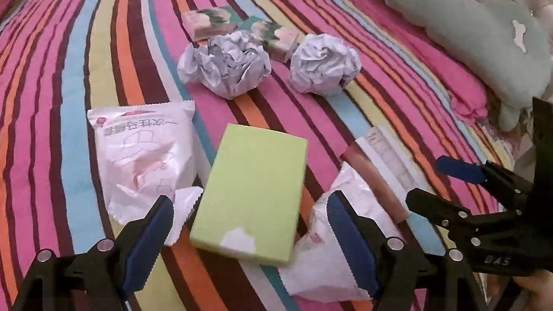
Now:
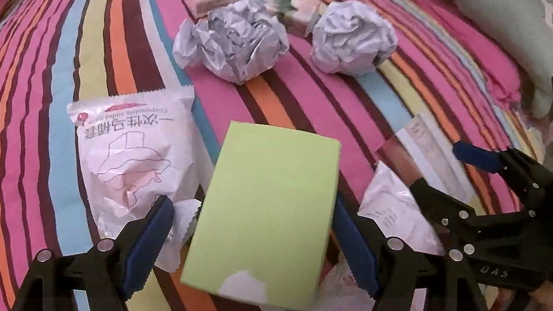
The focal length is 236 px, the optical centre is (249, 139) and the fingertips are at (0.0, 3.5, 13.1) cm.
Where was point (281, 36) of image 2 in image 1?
[265, 62]
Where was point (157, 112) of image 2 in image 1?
[164, 117]
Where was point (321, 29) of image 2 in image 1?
[298, 57]
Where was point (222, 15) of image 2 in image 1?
[220, 42]
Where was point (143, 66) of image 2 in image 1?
[148, 79]
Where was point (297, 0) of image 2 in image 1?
[280, 31]
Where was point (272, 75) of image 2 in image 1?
[256, 92]
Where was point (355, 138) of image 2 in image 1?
[323, 145]
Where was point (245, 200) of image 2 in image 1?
[237, 181]
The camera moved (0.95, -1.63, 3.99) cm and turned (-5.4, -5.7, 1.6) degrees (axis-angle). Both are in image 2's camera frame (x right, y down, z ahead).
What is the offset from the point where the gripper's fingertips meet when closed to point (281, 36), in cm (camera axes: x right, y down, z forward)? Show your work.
Match in image 1: (265, 62)
Lens distortion: small
Corrected for the turn = (265, 62) rotated by (5.4, 5.7, -1.6) degrees = (287, 35)
Parallax in x = 287 - 281 = 6 px, too small to triangulate
Estimated depth ≈ 15.6 cm
Right of the camera ≈ 2.3 cm
Down from the camera ≈ -7.3 cm
Offset = (right, down, depth) - fingertips = (2.3, -7.3, 15.6) - (0.0, 3.5, 13.1) = (2.3, -10.8, 2.5) cm
Between the fingers? no
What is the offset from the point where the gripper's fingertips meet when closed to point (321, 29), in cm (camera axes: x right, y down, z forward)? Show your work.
Match in image 1: (298, 57)
Lens distortion: too large to triangulate
Estimated depth ≈ 16.4 cm
Right of the camera ≈ 5.6 cm
Down from the camera ≈ -8.6 cm
Offset = (right, down, depth) - fingertips = (5.6, -8.6, 16.4) - (0.0, 3.5, 13.1) = (5.6, -12.1, 3.3) cm
Between the fingers? no
